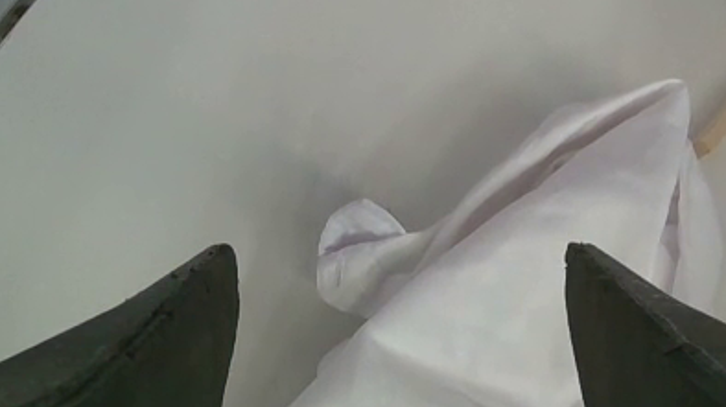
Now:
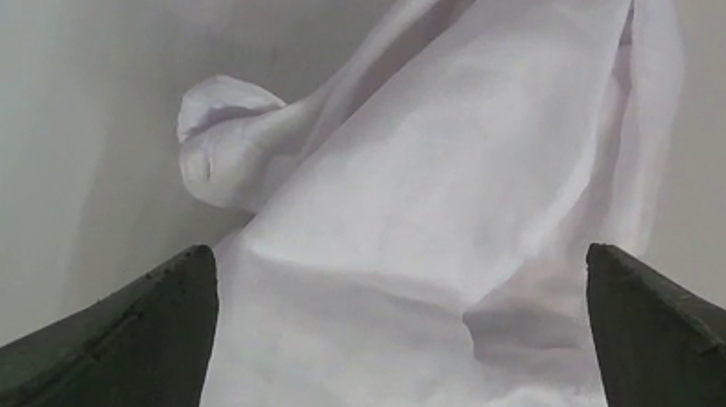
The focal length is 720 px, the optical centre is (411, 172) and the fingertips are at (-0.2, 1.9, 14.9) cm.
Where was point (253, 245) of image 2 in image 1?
[373, 334]
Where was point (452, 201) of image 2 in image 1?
[534, 323]
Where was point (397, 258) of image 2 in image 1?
[485, 369]
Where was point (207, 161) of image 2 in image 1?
[338, 272]
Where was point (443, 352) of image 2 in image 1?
out of view
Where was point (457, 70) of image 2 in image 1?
[543, 214]
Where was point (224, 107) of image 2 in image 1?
[356, 232]
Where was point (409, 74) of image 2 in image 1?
[505, 215]
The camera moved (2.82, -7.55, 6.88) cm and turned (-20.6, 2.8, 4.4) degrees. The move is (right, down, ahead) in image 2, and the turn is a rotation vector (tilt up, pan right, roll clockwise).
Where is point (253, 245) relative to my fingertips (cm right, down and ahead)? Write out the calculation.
In image 1: (373, 334)
Lens distortion: small
Without the rotation = (373, 334) rotated by (20.6, -2.8, -4.4) degrees = (341, 76)
Shift in y = 76 - 245 = -169 px
Pixels from centre = 76 - 172 = -96 px
Depth = (focal length * move down - pixels from centre * move ahead) / shift = (720 * (-7.55) - (-96) * 6.88) / (-169) = (-5436 - (-660.48)) / (-169) = -4775.52 / (-169) = 28.3 cm
Right of the camera = (x - centre x) * depth / focal length = (253 - 411) * 28.3 / 720 = -6.2 cm
Down from the camera = (y - centre y) * depth / focal length = (245 - 172) * 28.3 / 720 = 2.9 cm
Offset = (right, down, depth) - fingertips = (-6.2, 2.9, 28.3) - (-0.2, 1.9, 14.9) = (-6.0, 1.0, 13.4) cm
Would closing now pinch that exact spot? no
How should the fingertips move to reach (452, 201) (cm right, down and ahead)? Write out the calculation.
In image 1: (534, 323)
Lens distortion: small
Without the rotation = (534, 323) rotated by (20.6, -2.8, -4.4) degrees = (498, 53)
Shift in y = 53 - 201 = -148 px
Pixels from centre = 53 - 172 = -119 px
Depth = (focal length * move down - pixels from centre * move ahead) / shift = (720 * (-7.55) - (-119) * 6.88) / (-148) = (-5436 - (-818.72)) / (-148) = -4617.28 / (-148) = 31.2 cm
Right of the camera = (x - centre x) * depth / focal length = (452 - 411) * 31.2 / 720 = 1.8 cm
Down from the camera = (y - centre y) * depth / focal length = (201 - 172) * 31.2 / 720 = 1.3 cm
Offset = (right, down, depth) - fingertips = (1.8, 1.3, 31.2) - (-0.2, 1.9, 14.9) = (2.0, -0.6, 16.3) cm
Would closing now pinch that exact spot? no
